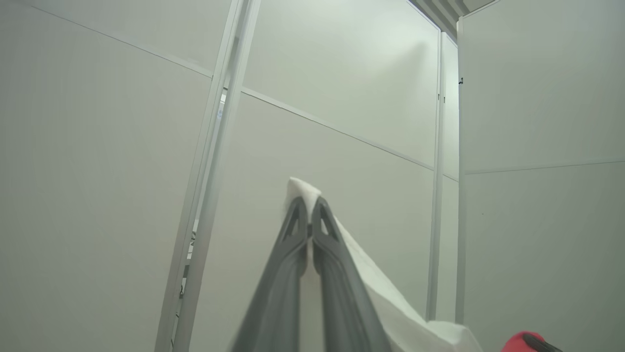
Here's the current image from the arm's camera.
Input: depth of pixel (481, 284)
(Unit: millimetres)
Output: 737
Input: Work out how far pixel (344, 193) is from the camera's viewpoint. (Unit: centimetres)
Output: 75
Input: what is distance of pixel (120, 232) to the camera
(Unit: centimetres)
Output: 48
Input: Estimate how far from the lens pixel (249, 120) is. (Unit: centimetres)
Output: 61
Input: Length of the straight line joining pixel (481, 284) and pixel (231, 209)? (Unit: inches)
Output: 31
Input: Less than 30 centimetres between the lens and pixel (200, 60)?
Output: no
